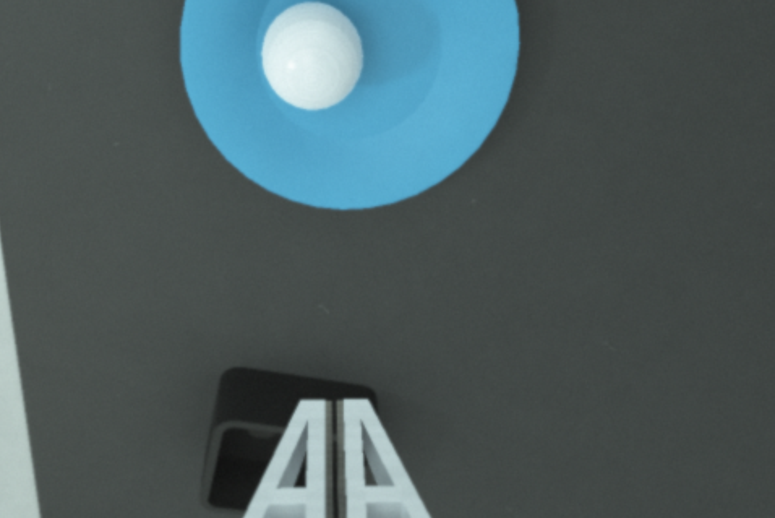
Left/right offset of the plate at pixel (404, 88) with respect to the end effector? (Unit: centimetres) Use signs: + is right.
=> +4.8
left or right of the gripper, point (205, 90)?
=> left
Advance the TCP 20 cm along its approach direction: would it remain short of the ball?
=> yes
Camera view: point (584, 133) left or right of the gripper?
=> right
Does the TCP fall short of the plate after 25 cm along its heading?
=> yes
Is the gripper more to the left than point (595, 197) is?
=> yes
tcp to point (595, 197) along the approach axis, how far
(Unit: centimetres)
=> 35.0
